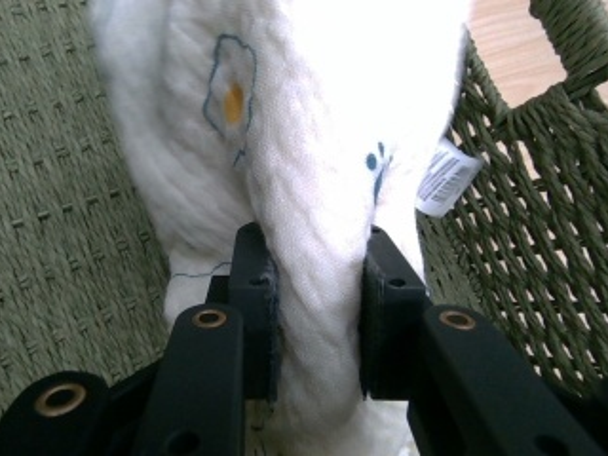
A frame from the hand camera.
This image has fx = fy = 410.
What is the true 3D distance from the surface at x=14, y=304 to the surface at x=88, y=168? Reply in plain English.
The surface at x=14, y=304 and the surface at x=88, y=168 are 67 millimetres apart.
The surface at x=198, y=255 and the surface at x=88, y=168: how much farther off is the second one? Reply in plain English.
The surface at x=88, y=168 is more remote from the camera than the surface at x=198, y=255 by 65 millimetres.
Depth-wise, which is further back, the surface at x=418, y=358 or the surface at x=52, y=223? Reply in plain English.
As for the surface at x=418, y=358 and the surface at x=52, y=223, the farther away is the surface at x=52, y=223.
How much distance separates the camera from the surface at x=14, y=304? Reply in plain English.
The surface at x=14, y=304 sits 162 millimetres from the camera.
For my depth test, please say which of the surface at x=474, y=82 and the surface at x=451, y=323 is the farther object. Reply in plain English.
Depth comparison of the surface at x=474, y=82 and the surface at x=451, y=323: the farther is the surface at x=474, y=82.
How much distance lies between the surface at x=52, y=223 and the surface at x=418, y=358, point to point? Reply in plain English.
From the surface at x=52, y=223 to the surface at x=418, y=358 it is 167 millimetres.
